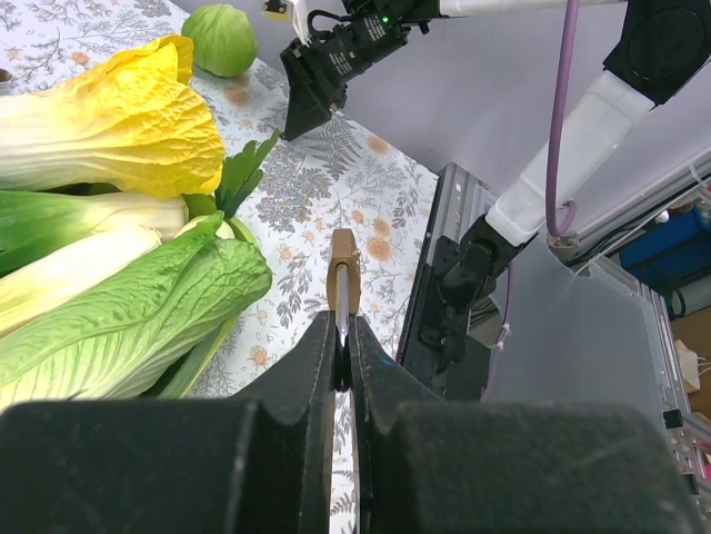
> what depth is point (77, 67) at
524 mm
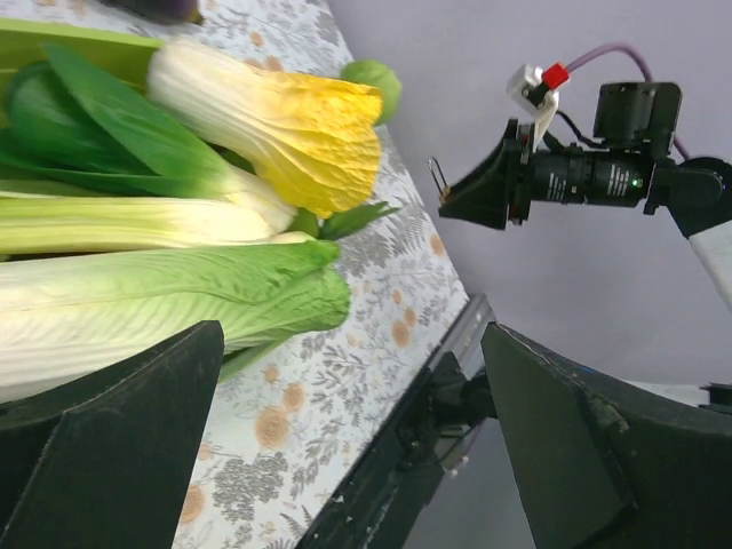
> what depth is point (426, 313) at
720 mm
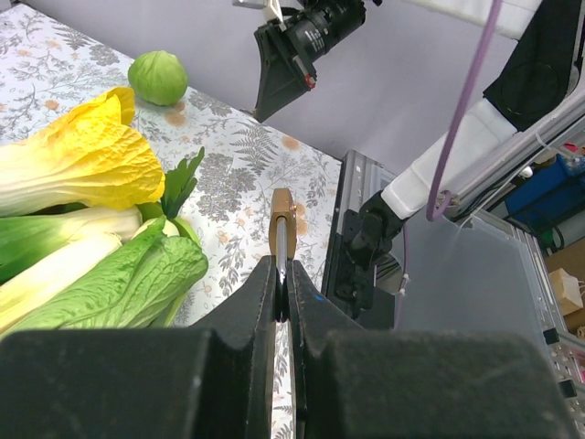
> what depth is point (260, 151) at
710 mm
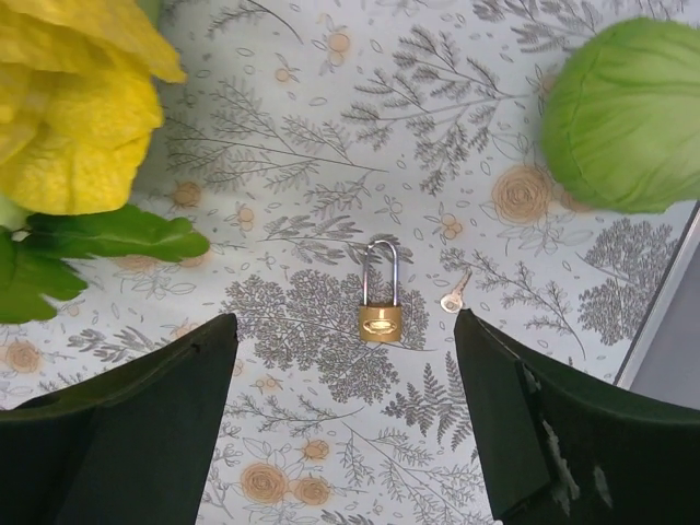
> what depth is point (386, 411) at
331 mm
